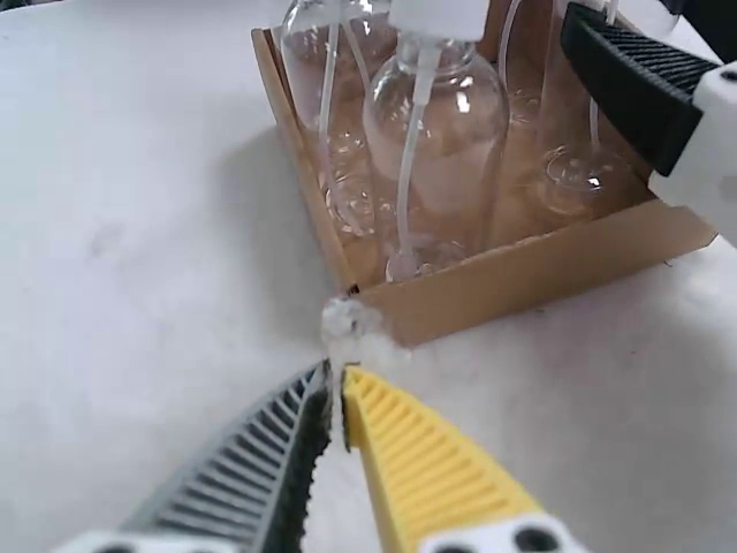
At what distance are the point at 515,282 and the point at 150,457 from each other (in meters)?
0.143

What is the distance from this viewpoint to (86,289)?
22.9cm

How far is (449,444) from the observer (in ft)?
0.322

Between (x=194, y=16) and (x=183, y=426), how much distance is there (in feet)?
0.973

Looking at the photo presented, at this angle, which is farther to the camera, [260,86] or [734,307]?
[260,86]

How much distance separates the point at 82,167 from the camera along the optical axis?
277 millimetres

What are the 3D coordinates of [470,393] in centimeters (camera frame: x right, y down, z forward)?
(3.7, 4.2, 18.9)

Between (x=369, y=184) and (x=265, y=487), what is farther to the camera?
(x=369, y=184)

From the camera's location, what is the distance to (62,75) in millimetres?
331

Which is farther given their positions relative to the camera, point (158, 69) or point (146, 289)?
point (158, 69)

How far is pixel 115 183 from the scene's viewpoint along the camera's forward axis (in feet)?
0.878

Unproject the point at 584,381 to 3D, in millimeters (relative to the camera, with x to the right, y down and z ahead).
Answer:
(78, 37, 188)

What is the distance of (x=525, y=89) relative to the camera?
0.281m

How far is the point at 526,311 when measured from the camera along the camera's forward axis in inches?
8.13

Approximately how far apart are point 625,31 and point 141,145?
0.239 metres

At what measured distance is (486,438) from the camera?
7.04 inches

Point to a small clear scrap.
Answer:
(346,317)

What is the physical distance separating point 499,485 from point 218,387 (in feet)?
0.444
